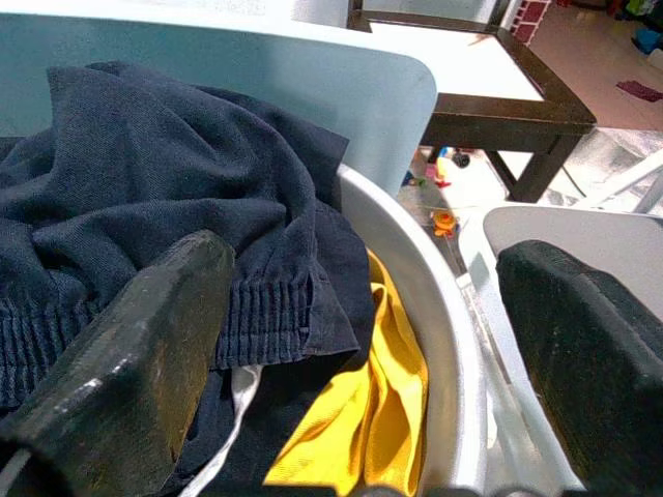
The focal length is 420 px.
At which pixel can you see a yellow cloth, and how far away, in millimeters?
(384,405), 220 millimeters

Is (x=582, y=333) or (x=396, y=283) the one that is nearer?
(x=582, y=333)

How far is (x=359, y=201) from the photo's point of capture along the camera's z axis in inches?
11.10

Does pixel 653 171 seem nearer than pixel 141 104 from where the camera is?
No

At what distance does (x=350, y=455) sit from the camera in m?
0.211

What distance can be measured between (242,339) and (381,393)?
0.335 ft

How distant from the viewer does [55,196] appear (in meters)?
0.146

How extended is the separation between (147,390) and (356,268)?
0.187 metres

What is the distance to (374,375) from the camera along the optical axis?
230mm

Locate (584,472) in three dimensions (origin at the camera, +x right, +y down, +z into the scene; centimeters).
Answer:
(4.4, 4.0, 7.2)

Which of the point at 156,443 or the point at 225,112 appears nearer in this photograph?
the point at 156,443

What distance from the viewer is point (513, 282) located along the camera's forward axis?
0.096 meters

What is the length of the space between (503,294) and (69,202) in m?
0.142

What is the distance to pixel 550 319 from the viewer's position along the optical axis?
0.081 metres

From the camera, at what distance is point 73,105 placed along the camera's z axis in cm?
15.0

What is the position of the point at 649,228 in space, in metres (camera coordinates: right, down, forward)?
(0.449, -0.021, 0.590)

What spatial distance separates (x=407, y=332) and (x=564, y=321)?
173 millimetres

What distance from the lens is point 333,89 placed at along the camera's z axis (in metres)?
0.317
